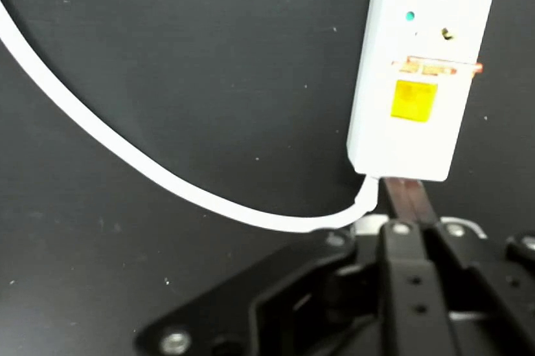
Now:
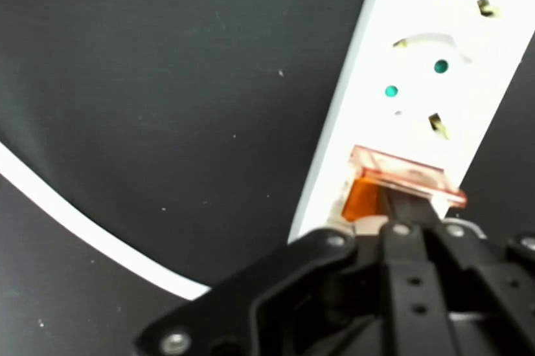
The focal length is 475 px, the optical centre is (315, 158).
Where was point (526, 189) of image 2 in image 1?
[534, 87]
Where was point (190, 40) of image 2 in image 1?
[264, 17]
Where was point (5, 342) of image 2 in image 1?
[138, 305]
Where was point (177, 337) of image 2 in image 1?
on the gripper
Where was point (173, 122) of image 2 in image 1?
[257, 85]
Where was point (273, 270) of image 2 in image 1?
on the gripper
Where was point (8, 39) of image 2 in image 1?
[128, 42]
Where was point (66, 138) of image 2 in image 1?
[176, 113]
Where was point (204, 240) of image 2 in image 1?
[292, 179]
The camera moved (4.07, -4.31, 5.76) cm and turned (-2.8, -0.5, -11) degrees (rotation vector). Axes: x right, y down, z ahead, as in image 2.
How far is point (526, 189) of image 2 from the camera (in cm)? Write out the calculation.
In image 1: (534, 87)
Lens distortion: small
Without the rotation = (534, 87) rotated by (2.8, 0.5, 11) degrees = (552, 107)
Parallax in y = 107 − 189 = -82 px
Pixels from centre = 107 − 158 = -51 px
Depth = (focal length × move down − pixels from centre × move ahead) / parallax = (475 × (-4.31) − (-51) × 5.76) / (-82) = (-2047.25 − (-293.76)) / (-82) = -1753.49 / (-82) = 21.4 cm
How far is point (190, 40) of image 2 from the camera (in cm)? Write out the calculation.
In image 1: (264, 17)
Lens distortion: small
Without the rotation = (264, 17) rotated by (2.8, 0.5, 11) degrees = (298, -15)
Parallax in x = 298 − 190 = 108 px
Pixels from centre = 298 − 315 = -17 px
Depth = (focal length × move right − pixels from centre × move ahead) / parallax = (475 × 4.07 − (-17) × 5.76) / 108 = (1933.25 − (-97.92)) / 108 = 2031.17 / 108 = 18.8 cm
